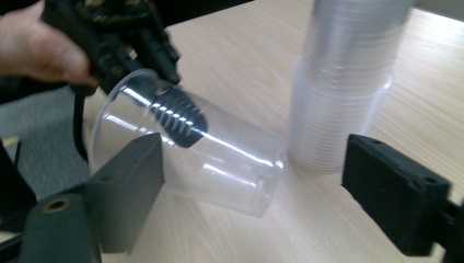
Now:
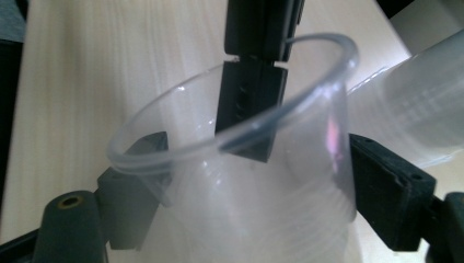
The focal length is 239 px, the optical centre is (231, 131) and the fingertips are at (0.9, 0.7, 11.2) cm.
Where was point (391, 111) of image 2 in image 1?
[313, 85]
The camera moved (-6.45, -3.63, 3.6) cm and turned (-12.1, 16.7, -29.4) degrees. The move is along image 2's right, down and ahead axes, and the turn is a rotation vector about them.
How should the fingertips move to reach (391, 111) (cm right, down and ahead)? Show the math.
In image 1: (313, 85)
Lens distortion: small
Corrected for the turn = (313, 85) rotated by (12.1, -16.7, 29.4) degrees = (269, 66)
Shift in x = 269 - 391 = -122 px
Pixels from centre = 269 - 231 = 38 px
Depth = (focal length * move right - pixels from centre * move ahead) / shift = (239 * (-6.45) - 38 * 3.6) / (-122) = (-1541.55 - 136.8) / (-122) = -1678.35 / (-122) = 13.8 cm
Right of the camera = (x - centre x) * depth / focal length = (391 - 231) * 13.8 / 239 = 9.2 cm
Down from the camera = (y - centre y) * depth / focal length = (111 - 131) * 13.8 / 239 = -1.2 cm
Offset = (right, down, depth) - fingertips = (9.2, -1.2, 13.8) - (0.9, 0.7, 11.2) = (8.3, -1.9, 2.6) cm
Is that point where the fingertips would close? no
